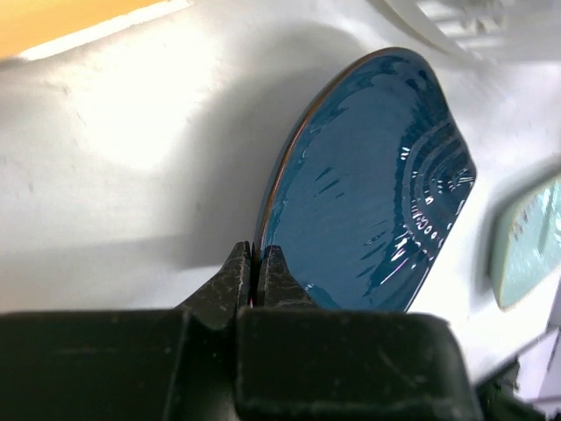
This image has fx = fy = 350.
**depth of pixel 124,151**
approximately 14cm

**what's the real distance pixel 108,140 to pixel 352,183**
approximately 12cm

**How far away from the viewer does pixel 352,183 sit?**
approximately 19cm

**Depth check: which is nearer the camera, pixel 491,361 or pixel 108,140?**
pixel 108,140

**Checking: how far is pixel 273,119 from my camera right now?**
approximately 18cm

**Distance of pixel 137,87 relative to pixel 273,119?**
approximately 7cm

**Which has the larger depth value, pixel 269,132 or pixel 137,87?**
pixel 269,132

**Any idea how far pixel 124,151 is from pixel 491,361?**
approximately 54cm

